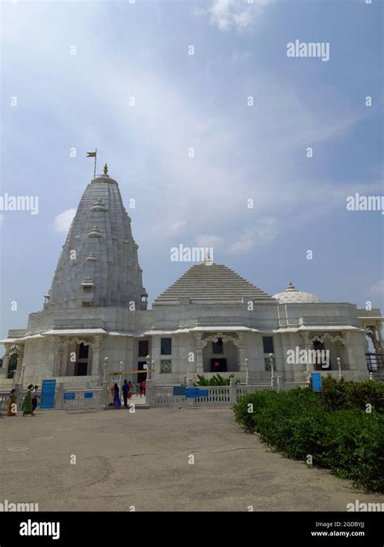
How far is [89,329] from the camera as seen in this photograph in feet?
110

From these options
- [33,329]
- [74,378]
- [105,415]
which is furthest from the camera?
[33,329]

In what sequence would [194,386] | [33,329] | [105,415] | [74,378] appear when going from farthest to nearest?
[33,329], [74,378], [194,386], [105,415]

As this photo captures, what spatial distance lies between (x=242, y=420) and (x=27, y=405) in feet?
35.6

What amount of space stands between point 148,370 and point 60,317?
15.5m

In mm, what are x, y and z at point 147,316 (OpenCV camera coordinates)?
(-4840, 4707, 37469)

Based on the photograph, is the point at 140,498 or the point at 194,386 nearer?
the point at 140,498

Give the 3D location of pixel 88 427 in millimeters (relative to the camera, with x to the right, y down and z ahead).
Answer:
(-3898, 5809, 12898)

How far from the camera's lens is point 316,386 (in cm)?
2317

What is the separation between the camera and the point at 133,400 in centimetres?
2394

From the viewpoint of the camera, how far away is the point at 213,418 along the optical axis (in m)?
15.0

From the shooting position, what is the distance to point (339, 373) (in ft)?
102

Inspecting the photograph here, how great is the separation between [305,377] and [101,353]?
19720 millimetres

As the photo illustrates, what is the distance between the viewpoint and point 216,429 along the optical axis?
12266 mm

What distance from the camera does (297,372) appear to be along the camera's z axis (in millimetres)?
32750

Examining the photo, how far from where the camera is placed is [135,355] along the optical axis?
119ft

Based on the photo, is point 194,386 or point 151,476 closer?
point 151,476

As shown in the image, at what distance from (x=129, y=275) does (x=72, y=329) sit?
11501 mm

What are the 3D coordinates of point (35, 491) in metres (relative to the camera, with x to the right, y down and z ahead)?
(-2.64, 3.67, 5.75)

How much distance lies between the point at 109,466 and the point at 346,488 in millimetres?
4640

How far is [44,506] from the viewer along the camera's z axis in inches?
200

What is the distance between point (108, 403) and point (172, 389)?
3.88 metres
